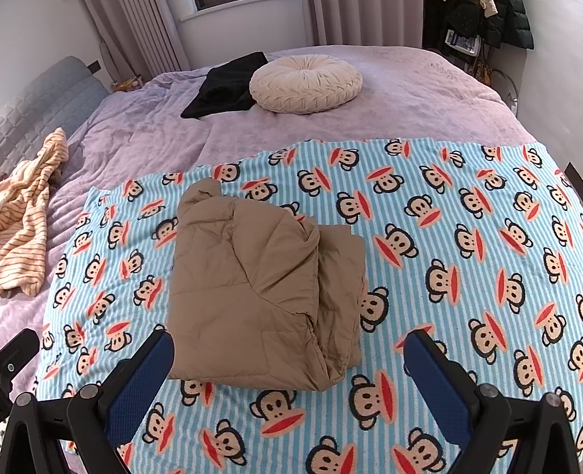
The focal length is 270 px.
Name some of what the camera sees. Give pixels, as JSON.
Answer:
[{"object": "folded jacket", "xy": [263, 293]}]

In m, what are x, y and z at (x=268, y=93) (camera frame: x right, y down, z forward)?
(-0.068, -0.445, 0.759)

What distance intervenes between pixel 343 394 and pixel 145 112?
1273mm

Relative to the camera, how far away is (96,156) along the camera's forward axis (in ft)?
2.663

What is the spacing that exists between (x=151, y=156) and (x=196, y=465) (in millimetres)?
860

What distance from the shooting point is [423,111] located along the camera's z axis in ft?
2.340

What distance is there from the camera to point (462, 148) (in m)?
0.434

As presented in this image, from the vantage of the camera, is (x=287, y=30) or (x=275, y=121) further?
(x=287, y=30)

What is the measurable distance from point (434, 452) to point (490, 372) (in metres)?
0.113

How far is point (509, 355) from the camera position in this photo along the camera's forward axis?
8.94 inches

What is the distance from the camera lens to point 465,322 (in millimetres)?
268

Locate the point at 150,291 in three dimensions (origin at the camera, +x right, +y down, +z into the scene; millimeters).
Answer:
(-232, 87, 398)

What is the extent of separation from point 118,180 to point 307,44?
1503mm

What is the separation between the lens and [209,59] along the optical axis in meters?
1.588

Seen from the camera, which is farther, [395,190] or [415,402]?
[395,190]

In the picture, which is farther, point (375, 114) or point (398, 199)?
point (375, 114)

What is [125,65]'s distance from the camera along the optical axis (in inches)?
58.32

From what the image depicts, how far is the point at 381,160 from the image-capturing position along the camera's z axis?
1.467 feet
